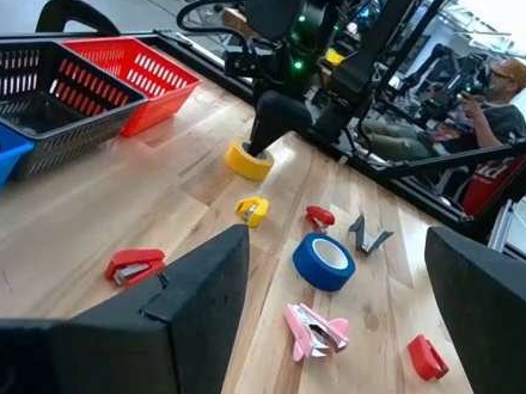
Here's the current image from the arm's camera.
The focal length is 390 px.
Would the gripper still be short of the black slotted basket at <63, 103> after advancing 50 cm in the direction it points? Return a boolean.
Answer:
False
How far forward of the tool tip is the pink staple remover at <318, 333>, along the tool axis?
Answer:
16.0 cm
need to line the fingers up with the black slotted basket at <63, 103>, which way, left or right?
Answer:
Left
